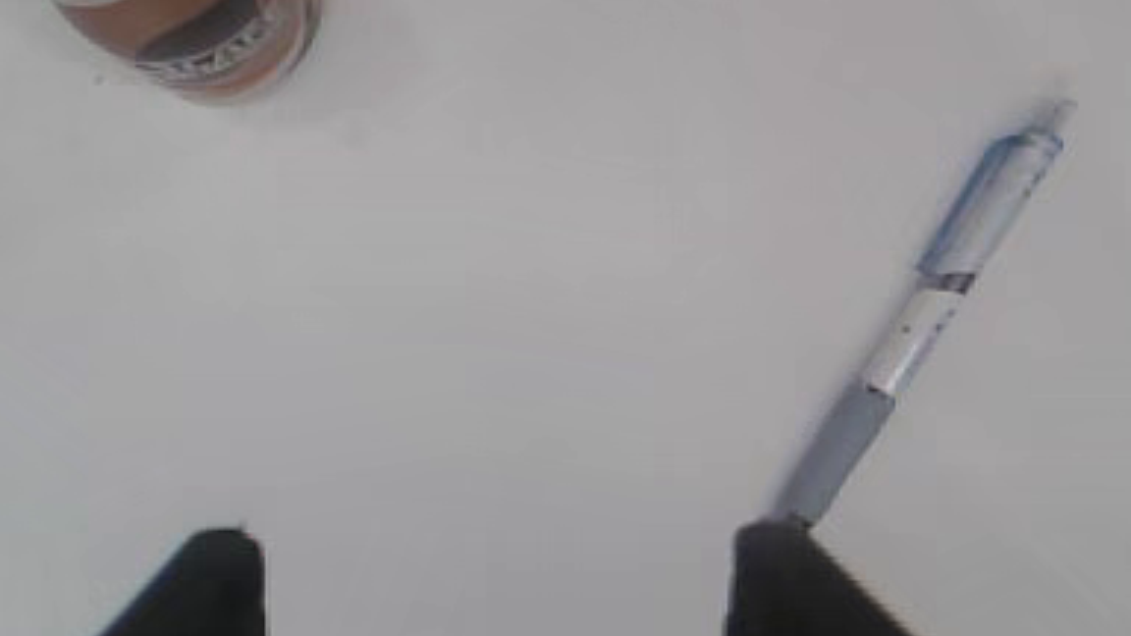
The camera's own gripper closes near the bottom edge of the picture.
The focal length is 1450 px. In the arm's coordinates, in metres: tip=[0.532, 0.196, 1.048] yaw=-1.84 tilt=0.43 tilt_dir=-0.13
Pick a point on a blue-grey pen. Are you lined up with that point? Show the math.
Blue-grey pen: pixel (1011, 166)
Where the gripper would land: (546, 428)
Gap right in the picture: about 0.125 m
Gap up in the picture: about 0.072 m
Picture right, in the arm's axes = (cos(yaw), sin(yaw)) = (cos(-1.84), sin(-1.84)) = (-0.266, -0.964)
Picture up, in the arm's axes = (-sin(yaw), cos(yaw)) = (0.964, -0.266)
Move = gap right * picture right + gap up * picture up = 0.125 * (-0.266, -0.964) + 0.072 * (0.964, -0.266) = (0.036, -0.140) m
Target = tip + move = (0.532, 0.196) + (0.036, -0.140) = (0.568, 0.056) m
Distance to move = sqrt(0.036^2 + (-0.140)^2) = 0.145 m
Lined up (within 0.02 m)? 0.145 >= 0.02, so no
